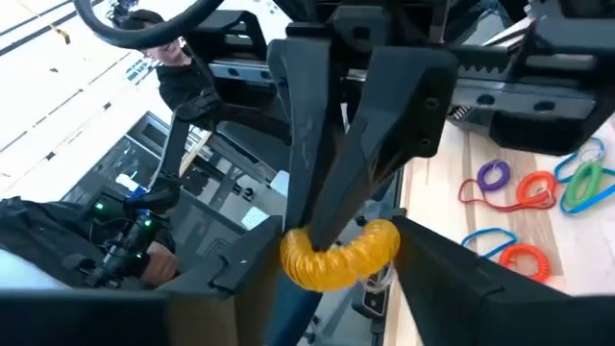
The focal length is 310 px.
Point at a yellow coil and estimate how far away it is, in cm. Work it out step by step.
Location: (323, 272)
Edges: (282, 262), (396, 251)
Size in the image = √((396 - 282)² + (262 - 251)²) = 115 px
True size ≈ 3.4 cm
Distance = focal length × true size / size in the image = 310 × 3.4 / 115 = 9.2 cm
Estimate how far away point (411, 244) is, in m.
0.087
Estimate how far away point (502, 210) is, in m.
0.433
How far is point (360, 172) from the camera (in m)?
0.107
